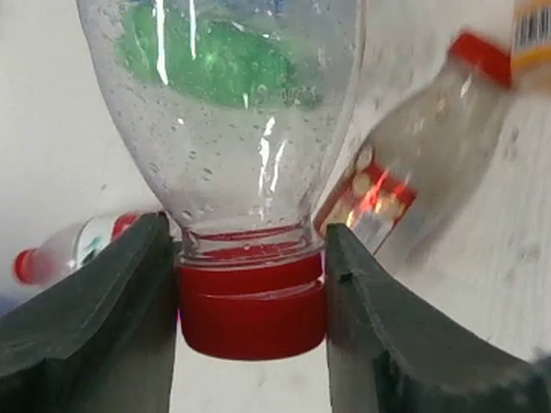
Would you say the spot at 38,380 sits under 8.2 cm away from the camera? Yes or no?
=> Yes.
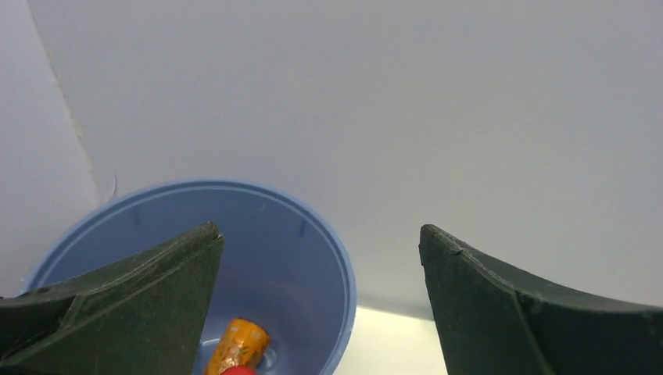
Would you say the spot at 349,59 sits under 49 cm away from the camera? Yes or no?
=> Yes.
